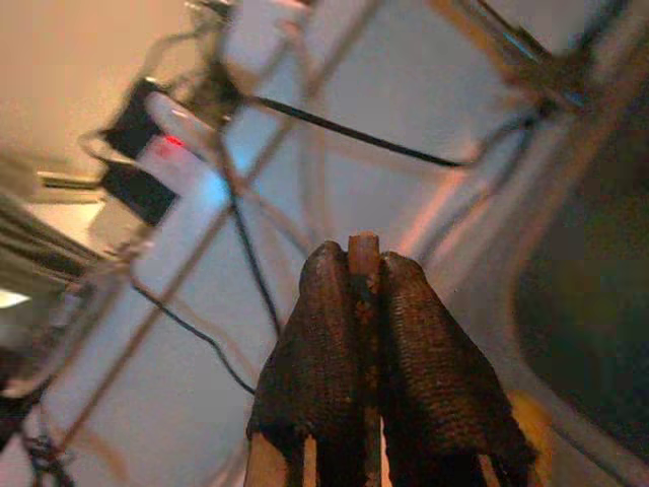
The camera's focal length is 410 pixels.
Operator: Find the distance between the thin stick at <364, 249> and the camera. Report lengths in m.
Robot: Maybe 0.092 metres.
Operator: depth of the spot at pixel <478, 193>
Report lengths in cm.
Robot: The spot at pixel <478, 193> sits about 39.0 centimetres away.
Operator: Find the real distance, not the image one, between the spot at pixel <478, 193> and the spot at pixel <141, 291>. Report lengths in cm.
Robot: Just about 32.0 centimetres.
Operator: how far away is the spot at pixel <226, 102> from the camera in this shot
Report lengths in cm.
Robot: Roughly 35.8 centimetres from the viewpoint.
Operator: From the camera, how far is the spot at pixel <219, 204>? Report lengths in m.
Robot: Somewhere near 0.351 metres.
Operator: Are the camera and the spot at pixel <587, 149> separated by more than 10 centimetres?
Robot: Yes
